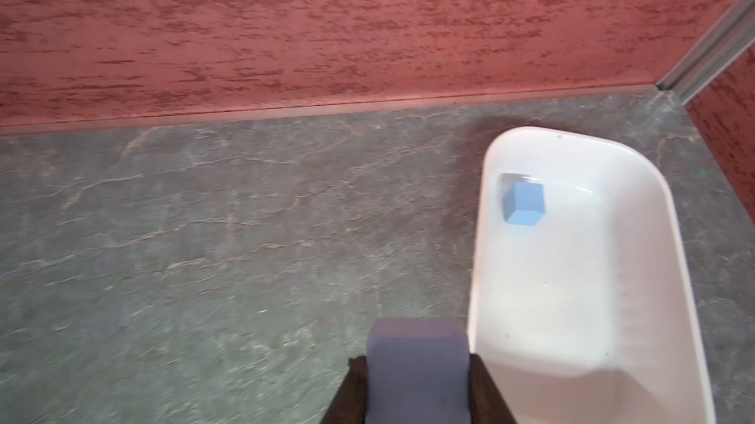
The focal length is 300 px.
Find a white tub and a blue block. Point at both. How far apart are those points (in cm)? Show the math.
White tub: pixel (584, 328), depth: about 27.3 cm
Blue block: pixel (523, 204), depth: about 28.7 cm
Offset in the image plane: about 11.9 cm
Depth offset = 28.7 - 27.3 = 1.4 cm
Straight-line distance = sqrt(offset in the image plane^2 + depth offset^2) = sqrt(11.9^2 + 1.4^2) = 12.0 cm
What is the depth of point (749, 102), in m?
0.356
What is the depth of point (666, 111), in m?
0.382
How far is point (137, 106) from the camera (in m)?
0.353
